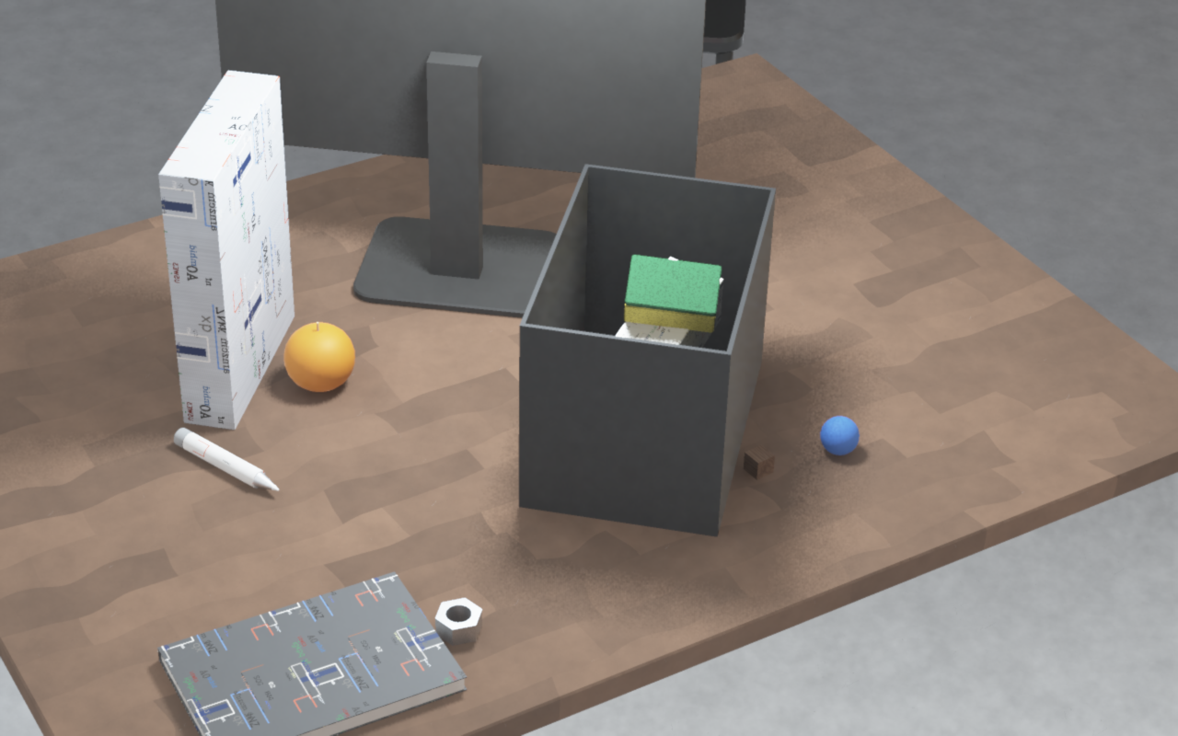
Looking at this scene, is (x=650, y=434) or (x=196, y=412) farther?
(x=196, y=412)

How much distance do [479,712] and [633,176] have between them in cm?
62.1

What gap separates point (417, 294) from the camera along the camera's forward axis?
8.391ft

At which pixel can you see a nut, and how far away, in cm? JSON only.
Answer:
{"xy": [458, 614], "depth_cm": 213.7}

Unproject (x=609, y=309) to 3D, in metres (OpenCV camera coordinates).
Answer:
(0.022, -0.063, 2.483)

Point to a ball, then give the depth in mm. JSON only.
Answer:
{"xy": [839, 435], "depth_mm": 2332}

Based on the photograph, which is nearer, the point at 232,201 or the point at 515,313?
the point at 232,201

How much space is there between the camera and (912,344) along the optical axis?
2.519 m

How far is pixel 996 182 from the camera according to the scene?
14.201 feet

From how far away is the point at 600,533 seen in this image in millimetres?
2250

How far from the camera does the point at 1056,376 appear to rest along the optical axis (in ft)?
8.127

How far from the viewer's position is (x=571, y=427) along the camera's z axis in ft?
7.240

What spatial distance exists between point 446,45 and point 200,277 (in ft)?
1.280

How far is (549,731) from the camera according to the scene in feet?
10.299

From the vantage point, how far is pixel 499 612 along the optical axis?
2.154 m

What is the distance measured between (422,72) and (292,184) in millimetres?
353

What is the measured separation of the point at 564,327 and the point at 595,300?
0.113 metres

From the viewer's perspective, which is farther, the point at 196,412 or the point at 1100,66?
the point at 1100,66

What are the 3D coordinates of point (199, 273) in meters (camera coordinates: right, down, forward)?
(-0.383, -0.093, 2.259)
